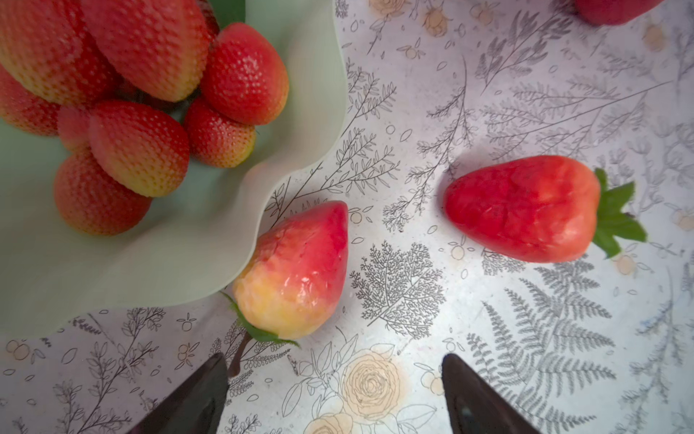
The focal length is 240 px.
Question: What direction, left or right, puts the gripper in line with the strawberry seen at (x=296, y=270)?
Answer: left

Question: The strawberry seen at (x=296, y=270) — how far ahead of the fingertips along the approach axis? Round it.
Answer: 2 cm

Question: In this wrist-cam shot, should you move up or down to point straight at the strawberry seen at (x=296, y=270)?
Answer: up

